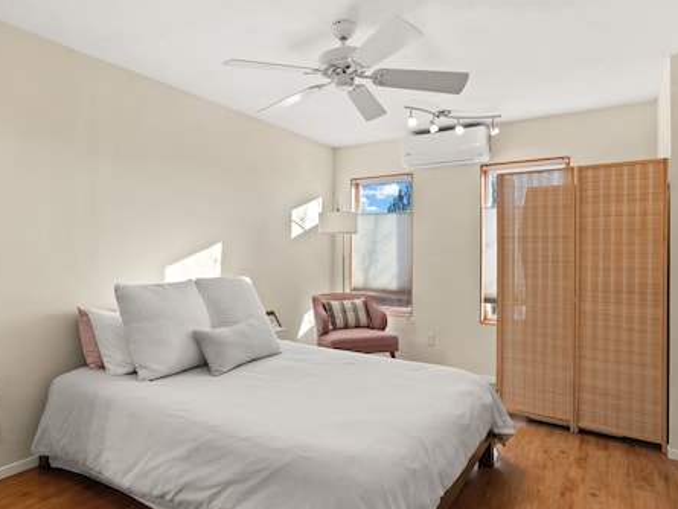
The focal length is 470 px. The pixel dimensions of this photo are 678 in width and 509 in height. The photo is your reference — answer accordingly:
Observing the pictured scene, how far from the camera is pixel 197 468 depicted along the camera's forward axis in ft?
6.28

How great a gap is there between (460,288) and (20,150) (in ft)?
12.8

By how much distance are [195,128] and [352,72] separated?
5.78 ft

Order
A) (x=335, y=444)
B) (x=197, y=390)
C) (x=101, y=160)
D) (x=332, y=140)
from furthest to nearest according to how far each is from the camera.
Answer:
(x=332, y=140), (x=101, y=160), (x=197, y=390), (x=335, y=444)

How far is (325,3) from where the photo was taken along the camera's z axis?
7.68ft

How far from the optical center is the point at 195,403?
7.23ft

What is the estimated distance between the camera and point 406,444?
1873mm

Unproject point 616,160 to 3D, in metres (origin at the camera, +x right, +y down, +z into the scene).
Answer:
(2.34, -0.80, 4.14)

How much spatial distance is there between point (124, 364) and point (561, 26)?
314cm

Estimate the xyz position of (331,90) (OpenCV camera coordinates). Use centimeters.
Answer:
(-7, -127, 359)

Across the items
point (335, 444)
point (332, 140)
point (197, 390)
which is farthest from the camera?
point (332, 140)

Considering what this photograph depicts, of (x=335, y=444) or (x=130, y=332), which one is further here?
(x=130, y=332)

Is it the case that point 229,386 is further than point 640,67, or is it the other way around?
point 640,67

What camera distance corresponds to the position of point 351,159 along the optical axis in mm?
5525

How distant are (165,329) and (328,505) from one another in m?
1.57

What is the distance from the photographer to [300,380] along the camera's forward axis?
2637mm

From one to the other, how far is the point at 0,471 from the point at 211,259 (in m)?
1.97

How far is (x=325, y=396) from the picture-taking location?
7.72ft

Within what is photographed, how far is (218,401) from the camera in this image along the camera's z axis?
2229mm

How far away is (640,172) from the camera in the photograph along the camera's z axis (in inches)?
132

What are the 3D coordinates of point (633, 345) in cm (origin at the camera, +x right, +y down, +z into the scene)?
(200, 62, 337)

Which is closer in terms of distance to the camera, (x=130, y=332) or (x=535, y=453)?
(x=130, y=332)

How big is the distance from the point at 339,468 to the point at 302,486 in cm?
15
